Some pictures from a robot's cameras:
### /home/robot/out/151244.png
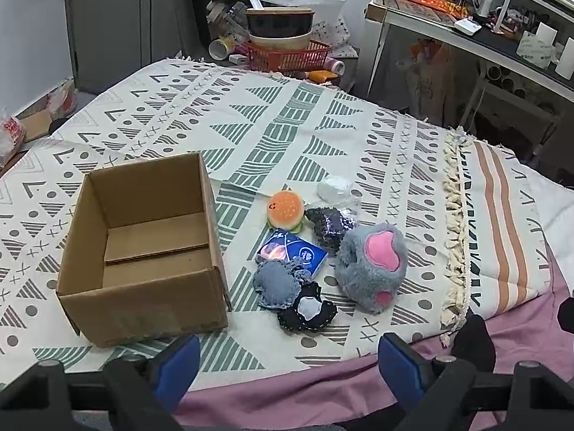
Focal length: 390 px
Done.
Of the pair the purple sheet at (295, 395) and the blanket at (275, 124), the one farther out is the blanket.
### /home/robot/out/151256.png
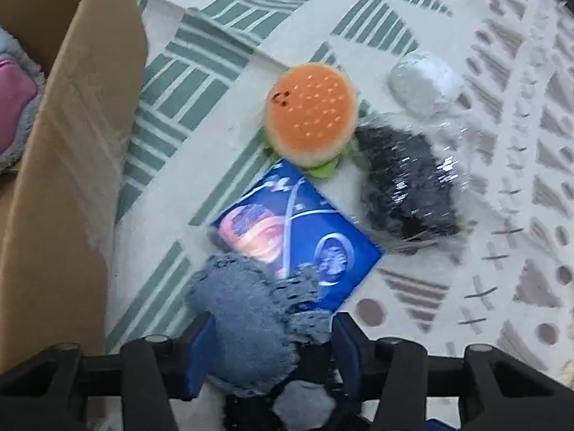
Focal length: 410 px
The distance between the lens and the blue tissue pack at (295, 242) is 19.6 centimetres.
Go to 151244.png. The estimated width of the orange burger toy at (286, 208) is 5.0 centimetres.
